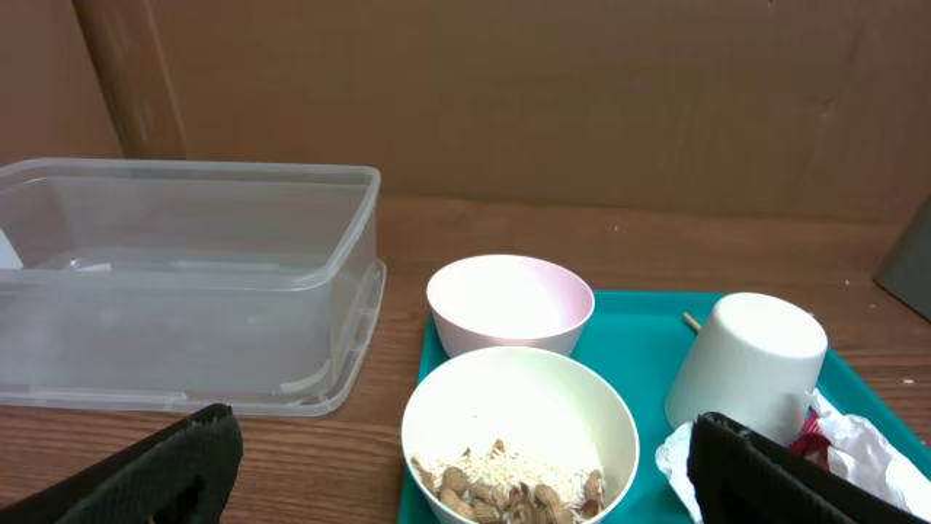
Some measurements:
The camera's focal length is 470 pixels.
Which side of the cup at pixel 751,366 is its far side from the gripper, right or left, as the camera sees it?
right
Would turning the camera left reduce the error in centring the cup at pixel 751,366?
no
